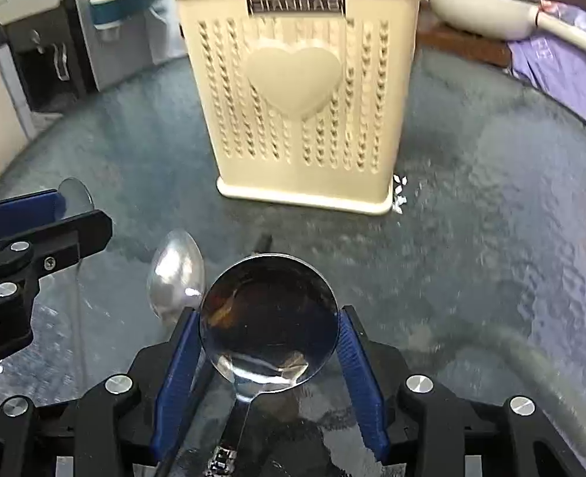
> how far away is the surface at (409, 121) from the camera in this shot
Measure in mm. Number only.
361
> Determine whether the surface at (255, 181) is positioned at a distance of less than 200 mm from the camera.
no
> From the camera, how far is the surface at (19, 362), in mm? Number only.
175
